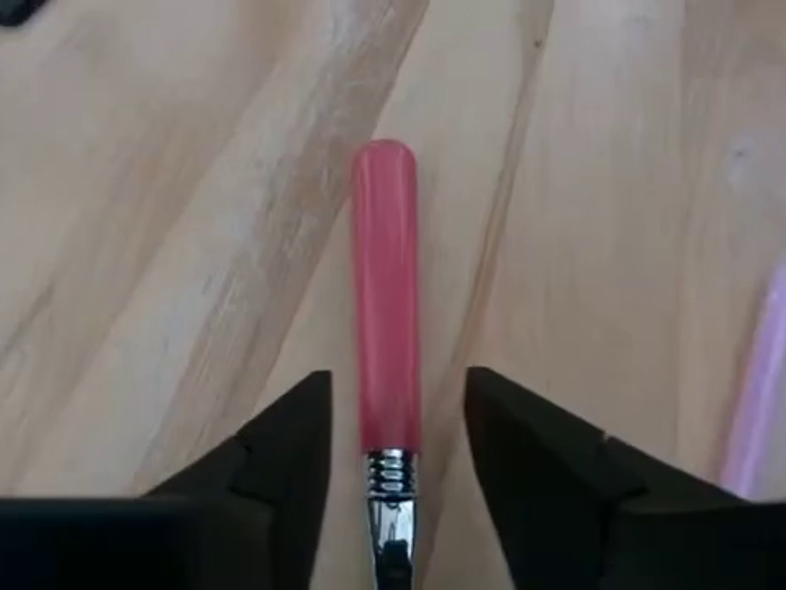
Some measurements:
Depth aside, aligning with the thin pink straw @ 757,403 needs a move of 0.08 metres to the right and 0.01 metres down.
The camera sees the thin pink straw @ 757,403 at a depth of 0.12 metres.
